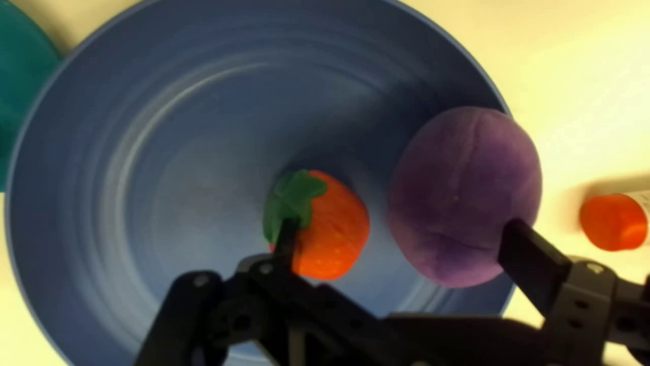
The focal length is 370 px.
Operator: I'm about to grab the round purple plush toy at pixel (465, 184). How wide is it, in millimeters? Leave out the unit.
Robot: 51
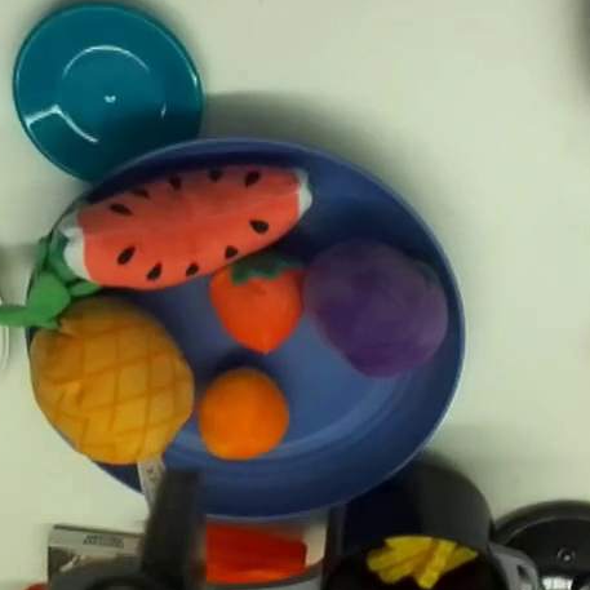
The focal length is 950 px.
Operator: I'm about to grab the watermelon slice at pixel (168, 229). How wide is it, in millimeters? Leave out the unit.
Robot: 55
